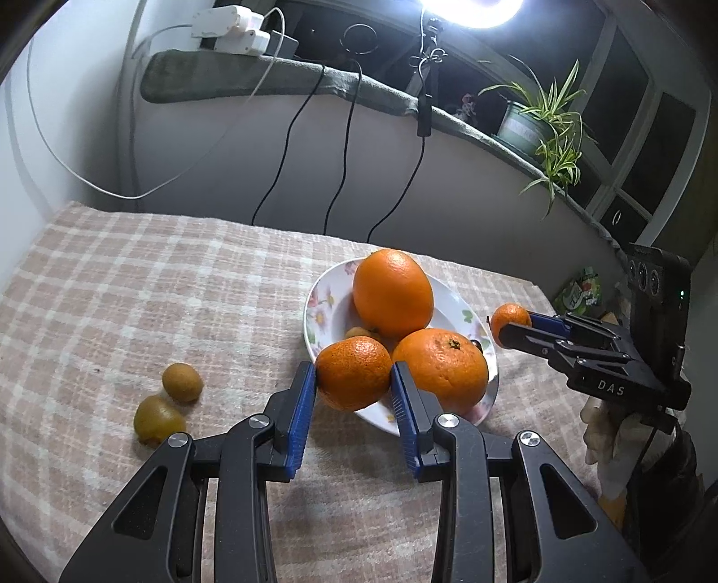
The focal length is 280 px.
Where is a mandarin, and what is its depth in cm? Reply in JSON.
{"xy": [353, 372], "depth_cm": 11.4}
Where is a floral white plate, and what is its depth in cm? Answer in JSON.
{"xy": [320, 310], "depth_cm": 21.0}
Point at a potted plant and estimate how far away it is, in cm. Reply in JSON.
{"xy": [539, 121], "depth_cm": 38.5}
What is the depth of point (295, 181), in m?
0.403
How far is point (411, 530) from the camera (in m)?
0.132
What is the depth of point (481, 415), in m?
0.181
